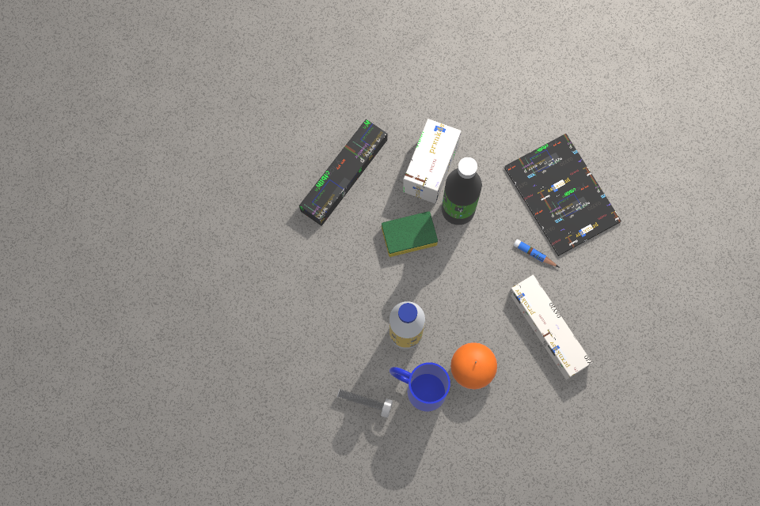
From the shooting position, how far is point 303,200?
1886 millimetres

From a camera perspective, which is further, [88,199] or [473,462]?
[88,199]

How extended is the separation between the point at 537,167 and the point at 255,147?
0.507m

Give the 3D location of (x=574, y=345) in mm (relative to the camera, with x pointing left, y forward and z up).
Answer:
(-326, 1817, -156)

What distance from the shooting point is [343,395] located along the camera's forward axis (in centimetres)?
181.7

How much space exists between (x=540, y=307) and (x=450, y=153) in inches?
12.00

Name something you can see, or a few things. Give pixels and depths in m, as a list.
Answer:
- marker (533, 252): 1.885 m
- bolt (367, 402): 1.815 m

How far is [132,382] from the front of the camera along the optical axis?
6.058 feet

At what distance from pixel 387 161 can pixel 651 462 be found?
68.9 centimetres

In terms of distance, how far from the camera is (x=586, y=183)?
1920 mm

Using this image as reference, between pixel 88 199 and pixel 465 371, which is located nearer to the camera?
pixel 465 371

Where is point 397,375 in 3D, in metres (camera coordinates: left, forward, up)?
(-0.030, 1.807, -0.204)

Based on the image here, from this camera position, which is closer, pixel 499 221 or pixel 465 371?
pixel 465 371

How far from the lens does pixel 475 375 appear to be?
5.836ft

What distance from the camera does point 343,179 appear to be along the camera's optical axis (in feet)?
6.219

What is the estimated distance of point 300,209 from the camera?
1.908 m

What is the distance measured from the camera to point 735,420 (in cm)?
182.4

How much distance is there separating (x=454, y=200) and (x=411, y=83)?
30.3 cm
